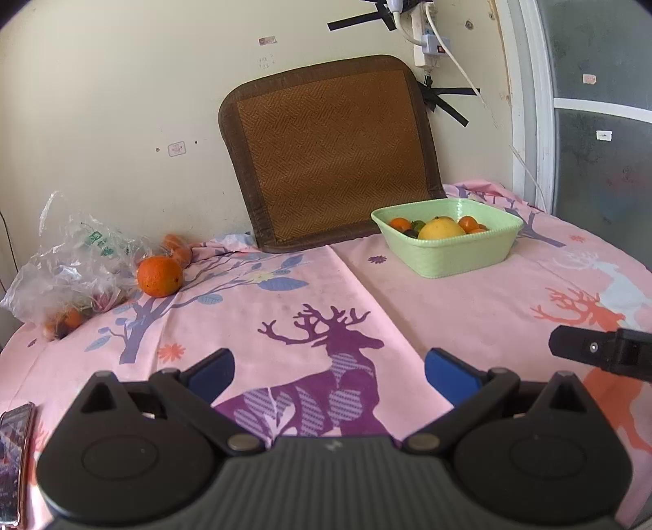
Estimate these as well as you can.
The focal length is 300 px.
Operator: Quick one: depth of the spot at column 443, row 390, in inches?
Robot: ~4.6 inches.
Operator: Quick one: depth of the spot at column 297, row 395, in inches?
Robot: ~8.7 inches.
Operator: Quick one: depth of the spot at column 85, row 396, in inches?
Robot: ~2.5 inches.
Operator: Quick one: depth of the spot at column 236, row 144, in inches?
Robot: ~19.3 inches.
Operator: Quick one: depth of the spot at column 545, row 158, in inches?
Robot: ~21.0 inches.
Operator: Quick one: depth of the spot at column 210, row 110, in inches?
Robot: ~18.0 inches.
